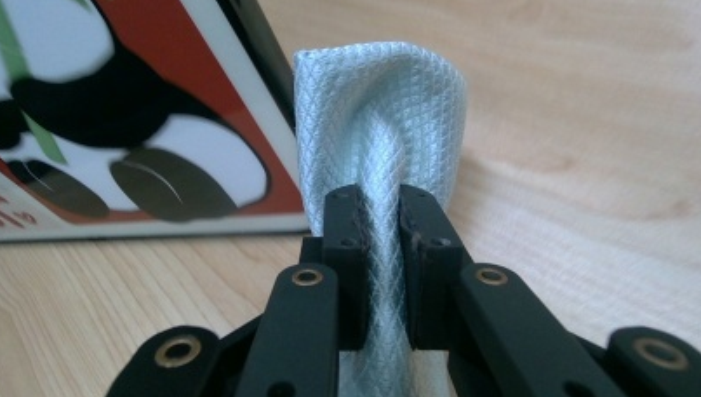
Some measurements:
Q1. Determine whether the cloth at (378,127) is positioned at a distance of less than 0.05 meters from the camera. Yes or no?
A1. No.

Q2. Determine whether pixel (402,136) is positioned at a distance of less than 0.05 meters from the camera. Yes or no?
A2. No.

Q3. Determine whether pixel (150,51) is positioned at a distance of less than 0.2 meters from the camera. Yes or no?
A3. Yes.

Q4. Determine whether pixel (275,291) is positioned at a distance of less than 0.14 meters from the camera. Yes or no?
A4. Yes.

Q5. Determine whether pixel (247,248) is positioned at a distance of less than 0.12 meters from the camera. Yes or no?
A5. No.

Q6. Determine whether pixel (267,117) is positioned at a distance of less than 0.2 meters from the camera. Yes or no?
A6. Yes.

Q7. What is the true 3D distance from pixel (275,291) to the cloth at (378,127)?
A7. Approximately 0.050 meters.

